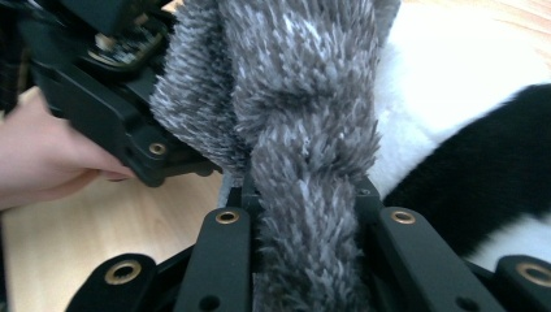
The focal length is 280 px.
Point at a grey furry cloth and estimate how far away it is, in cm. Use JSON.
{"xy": [263, 99], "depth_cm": 7.4}
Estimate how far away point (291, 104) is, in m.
0.07
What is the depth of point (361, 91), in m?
0.07
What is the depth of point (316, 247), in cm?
6.8
